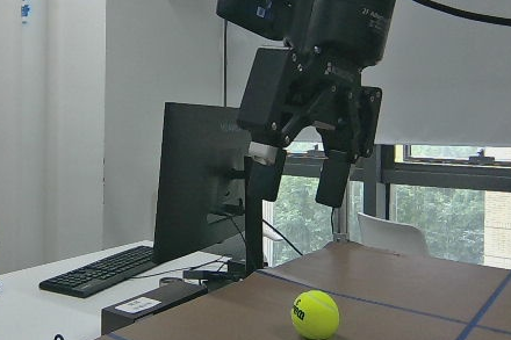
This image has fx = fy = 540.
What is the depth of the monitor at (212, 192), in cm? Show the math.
Physical size ≈ 31.6 cm
Edge pixels: (208, 246), (219, 106)
Size in pixels = √((219 − 208)² + (246 − 106)²) = 140 px
Distance = focal length × physical size ÷ size in pixels = 540 × 31.6 ÷ 140 = 121.9 cm
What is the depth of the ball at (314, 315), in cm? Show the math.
Physical size ≈ 6.7 cm
Edge pixels: (314, 290), (314, 339)
Size in pixels = 339 − 290 = 49 px
Distance = focal length × physical size ÷ size in pixels = 540 × 6.7 ÷ 49 = 73.8 cm
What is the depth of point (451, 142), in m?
2.404
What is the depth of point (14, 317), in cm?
110.9
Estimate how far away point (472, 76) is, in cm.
235.3
